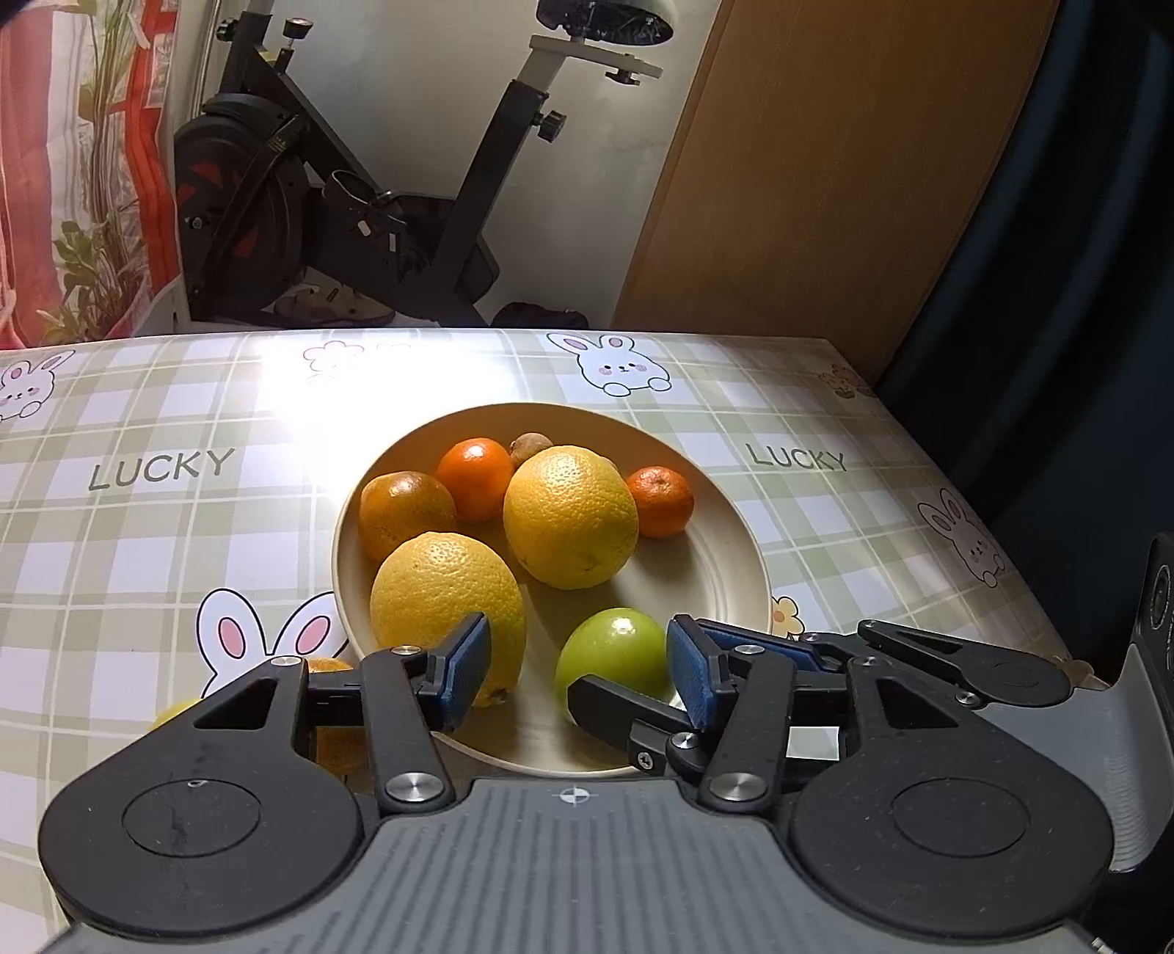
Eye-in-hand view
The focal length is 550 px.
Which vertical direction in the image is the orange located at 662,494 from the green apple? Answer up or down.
up

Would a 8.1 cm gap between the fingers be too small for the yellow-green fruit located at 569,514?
no

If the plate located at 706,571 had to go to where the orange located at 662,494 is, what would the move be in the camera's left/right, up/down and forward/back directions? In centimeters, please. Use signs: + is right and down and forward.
[-2.4, -3.7, -0.7]

